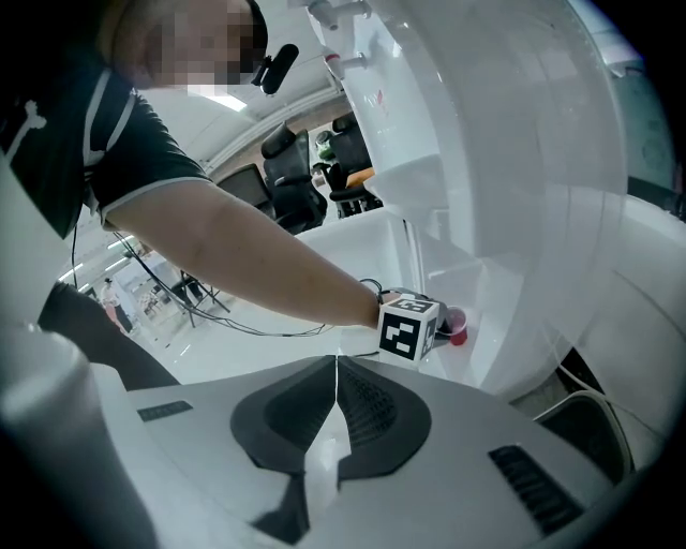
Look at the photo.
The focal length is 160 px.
Q1. I want the one farther from the camera, the surface at (368, 193) or the surface at (394, 344). Reply in plain English.
A1. Between the surface at (368, 193) and the surface at (394, 344), the greater distance from the camera belongs to the surface at (368, 193).

Q2. How much larger is the depth of the surface at (223, 182) than that of the surface at (430, 324)? Reply in plain English.
A2. Subtracting the depth of the surface at (430, 324) from that of the surface at (223, 182) gives 826 millimeters.

Q3. Which of the surface at (358, 396) and the surface at (257, 154) is at the greater distance from the camera? Reply in plain English.
A3. Of the surface at (358, 396) and the surface at (257, 154), the more remote from the camera is the surface at (257, 154).

Q4. For this image, determine the depth of the surface at (383, 258). Reply in plain English.
A4. From the lens, the surface at (383, 258) is about 385 millimeters away.

